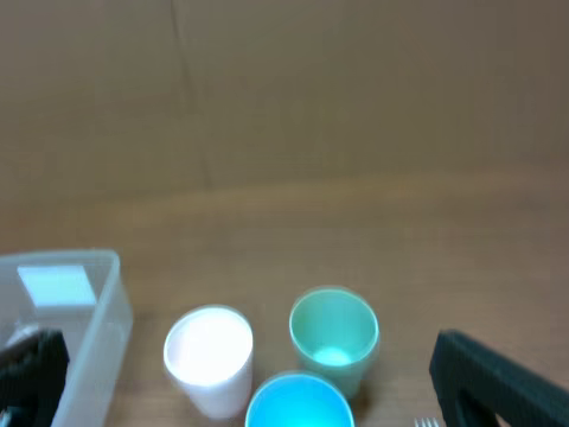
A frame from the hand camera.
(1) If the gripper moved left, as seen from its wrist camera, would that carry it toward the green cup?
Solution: no
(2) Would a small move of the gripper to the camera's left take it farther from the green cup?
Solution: yes
